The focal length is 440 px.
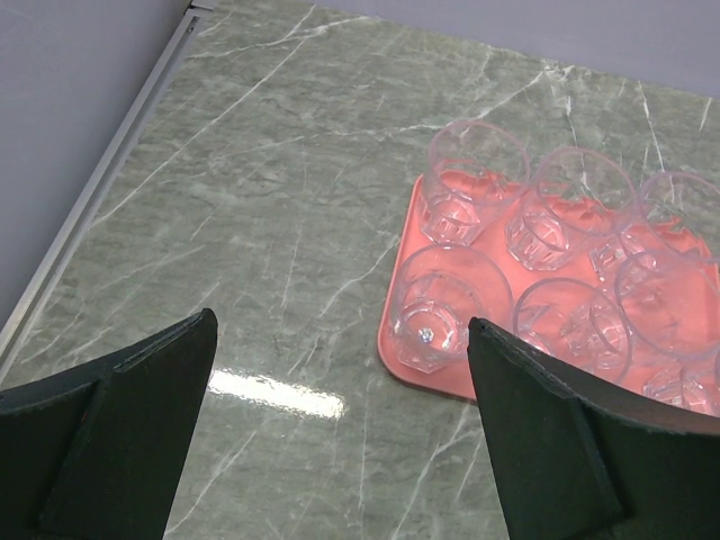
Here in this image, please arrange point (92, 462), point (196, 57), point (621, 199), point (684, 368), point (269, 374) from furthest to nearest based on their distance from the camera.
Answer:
point (196, 57), point (621, 199), point (684, 368), point (269, 374), point (92, 462)

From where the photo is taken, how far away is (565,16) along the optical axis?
1.663 feet

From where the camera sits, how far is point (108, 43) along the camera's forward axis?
445 millimetres

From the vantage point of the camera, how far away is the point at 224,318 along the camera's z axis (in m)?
0.37

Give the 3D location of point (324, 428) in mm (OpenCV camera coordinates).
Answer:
(-27, 122, 345)

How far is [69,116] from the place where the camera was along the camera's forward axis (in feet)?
1.35

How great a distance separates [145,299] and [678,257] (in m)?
0.51

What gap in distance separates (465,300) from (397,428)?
0.13 metres

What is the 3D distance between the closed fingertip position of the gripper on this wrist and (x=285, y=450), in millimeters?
227

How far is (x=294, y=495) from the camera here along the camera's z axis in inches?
12.76

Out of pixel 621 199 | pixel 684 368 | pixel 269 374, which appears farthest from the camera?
pixel 621 199

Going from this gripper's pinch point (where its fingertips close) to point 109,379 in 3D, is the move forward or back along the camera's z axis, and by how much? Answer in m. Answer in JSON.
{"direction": "back", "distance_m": 0.061}

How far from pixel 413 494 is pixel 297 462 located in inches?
3.58

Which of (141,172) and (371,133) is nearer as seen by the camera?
(141,172)

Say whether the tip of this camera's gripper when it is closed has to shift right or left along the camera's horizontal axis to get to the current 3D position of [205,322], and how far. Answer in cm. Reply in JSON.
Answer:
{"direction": "left", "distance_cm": 4.3}

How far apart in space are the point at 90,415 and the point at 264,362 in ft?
0.94

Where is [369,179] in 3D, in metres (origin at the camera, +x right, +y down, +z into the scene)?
(0.011, -0.095, 0.447)

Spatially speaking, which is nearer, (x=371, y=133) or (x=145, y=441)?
(x=145, y=441)

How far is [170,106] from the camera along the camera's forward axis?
46.4cm

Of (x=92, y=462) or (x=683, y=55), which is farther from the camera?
(x=683, y=55)

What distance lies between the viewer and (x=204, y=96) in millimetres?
474

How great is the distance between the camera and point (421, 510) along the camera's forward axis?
0.33 m

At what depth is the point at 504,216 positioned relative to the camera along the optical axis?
443 mm

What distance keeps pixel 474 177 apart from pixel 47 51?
1.318ft

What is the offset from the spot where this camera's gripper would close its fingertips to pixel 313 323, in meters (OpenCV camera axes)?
(-0.033, 0.026, 0.230)

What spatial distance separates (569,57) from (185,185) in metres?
0.49

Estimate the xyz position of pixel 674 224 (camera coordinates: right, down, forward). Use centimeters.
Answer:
(33.2, -5.1, 45.7)
